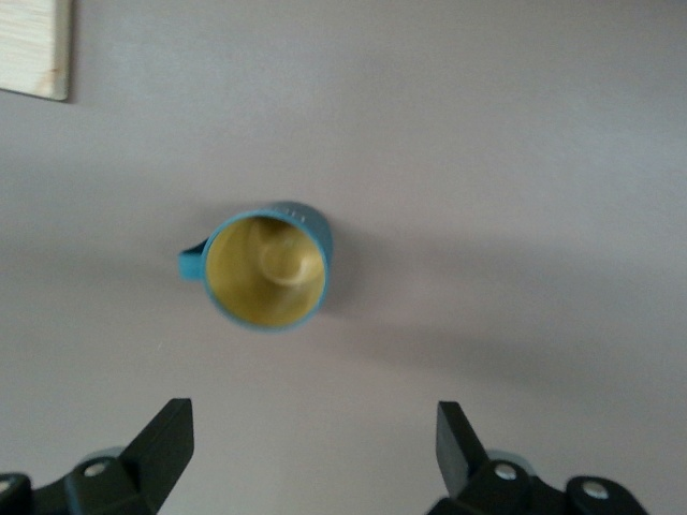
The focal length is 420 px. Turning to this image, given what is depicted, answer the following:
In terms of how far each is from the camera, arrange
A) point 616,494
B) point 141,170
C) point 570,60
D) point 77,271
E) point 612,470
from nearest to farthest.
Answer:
point 616,494 → point 570,60 → point 141,170 → point 77,271 → point 612,470

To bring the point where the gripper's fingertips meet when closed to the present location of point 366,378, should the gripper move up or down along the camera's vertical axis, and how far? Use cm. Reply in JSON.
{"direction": "down", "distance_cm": 5.3}

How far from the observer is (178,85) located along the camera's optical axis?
0.334 m

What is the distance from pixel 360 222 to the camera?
35.6 cm

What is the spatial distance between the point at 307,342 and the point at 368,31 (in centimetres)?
26.8

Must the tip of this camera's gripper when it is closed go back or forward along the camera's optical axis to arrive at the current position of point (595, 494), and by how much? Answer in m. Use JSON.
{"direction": "back", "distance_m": 0.071}

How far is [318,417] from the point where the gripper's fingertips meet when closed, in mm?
260

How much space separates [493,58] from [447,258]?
0.162m

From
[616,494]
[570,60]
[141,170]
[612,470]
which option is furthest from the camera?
[612,470]

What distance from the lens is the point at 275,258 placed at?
14.39 inches

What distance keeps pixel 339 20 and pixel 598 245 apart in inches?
11.07

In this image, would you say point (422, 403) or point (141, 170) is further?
point (422, 403)

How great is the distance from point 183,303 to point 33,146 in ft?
0.597

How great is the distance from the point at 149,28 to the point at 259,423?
0.362 meters

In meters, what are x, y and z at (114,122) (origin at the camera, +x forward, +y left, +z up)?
(0.343, 0.193, 0.114)

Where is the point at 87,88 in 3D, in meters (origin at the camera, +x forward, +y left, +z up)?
(0.337, 0.212, 0.140)

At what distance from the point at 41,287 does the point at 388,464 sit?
37.4 cm

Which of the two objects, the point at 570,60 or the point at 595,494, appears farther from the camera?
the point at 570,60

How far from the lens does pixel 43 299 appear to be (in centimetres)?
38.7

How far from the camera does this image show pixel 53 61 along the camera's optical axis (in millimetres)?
320

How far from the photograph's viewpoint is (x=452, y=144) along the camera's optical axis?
0.336 metres

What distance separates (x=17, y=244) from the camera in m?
0.374

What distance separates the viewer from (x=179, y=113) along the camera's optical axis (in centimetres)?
33.9

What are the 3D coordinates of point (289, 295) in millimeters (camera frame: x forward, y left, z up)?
(351, 48, -31)

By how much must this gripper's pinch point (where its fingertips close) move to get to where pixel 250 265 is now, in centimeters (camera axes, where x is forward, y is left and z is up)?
(18.7, 7.0, 5.4)

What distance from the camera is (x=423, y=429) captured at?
40.4 centimetres

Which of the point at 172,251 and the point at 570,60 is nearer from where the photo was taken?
the point at 570,60
